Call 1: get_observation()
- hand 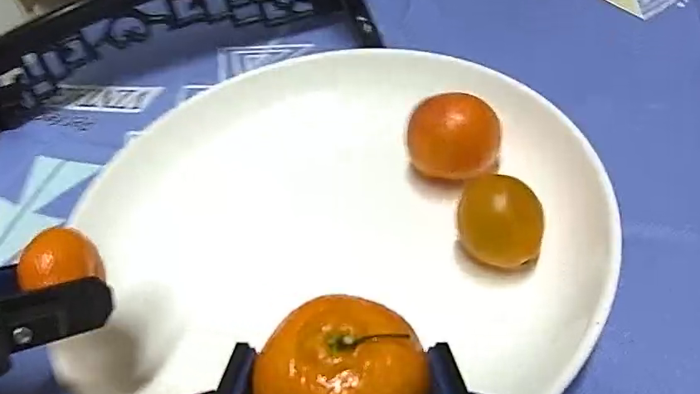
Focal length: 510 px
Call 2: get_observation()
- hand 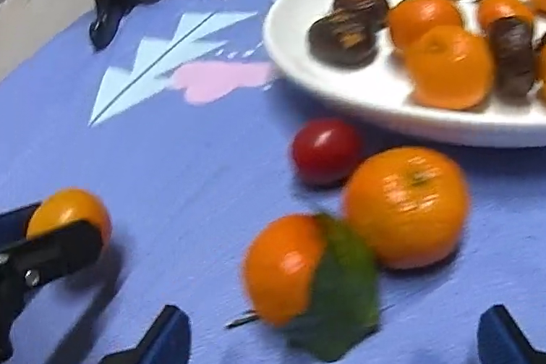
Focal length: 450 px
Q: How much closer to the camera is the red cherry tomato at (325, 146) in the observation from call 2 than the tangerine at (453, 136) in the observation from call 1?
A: 3.8 cm
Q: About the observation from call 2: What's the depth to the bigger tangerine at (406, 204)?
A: 14.4 cm
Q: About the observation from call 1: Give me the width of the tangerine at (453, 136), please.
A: 4.5 cm
